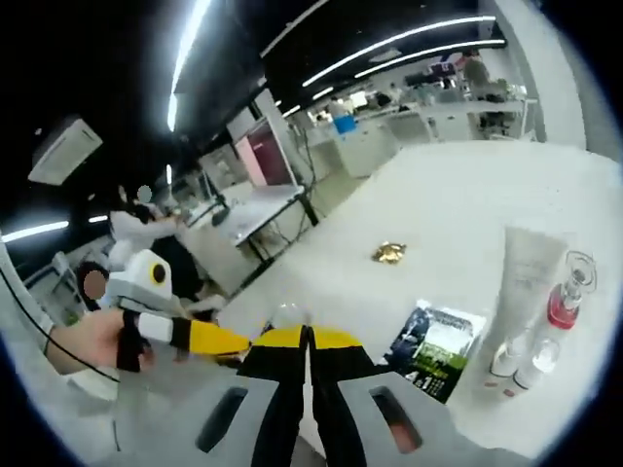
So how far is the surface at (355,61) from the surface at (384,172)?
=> Approx. 4589mm
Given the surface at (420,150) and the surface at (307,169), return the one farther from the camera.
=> The surface at (307,169)
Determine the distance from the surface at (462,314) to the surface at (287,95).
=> Approx. 5318mm
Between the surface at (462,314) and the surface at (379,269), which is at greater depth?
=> The surface at (379,269)
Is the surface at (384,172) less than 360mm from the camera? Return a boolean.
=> False
